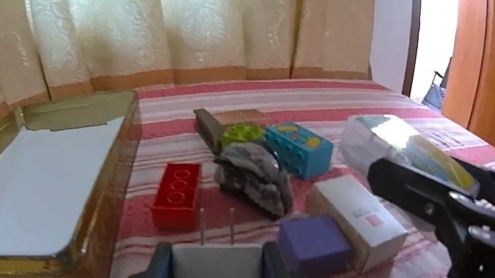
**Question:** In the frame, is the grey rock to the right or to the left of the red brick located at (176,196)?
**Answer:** right

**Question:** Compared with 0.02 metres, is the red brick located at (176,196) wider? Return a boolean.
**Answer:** true

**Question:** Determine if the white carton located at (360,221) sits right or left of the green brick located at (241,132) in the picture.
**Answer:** right

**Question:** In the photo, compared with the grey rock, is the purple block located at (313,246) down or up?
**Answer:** down

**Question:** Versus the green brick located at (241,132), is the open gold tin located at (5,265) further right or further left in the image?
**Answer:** left

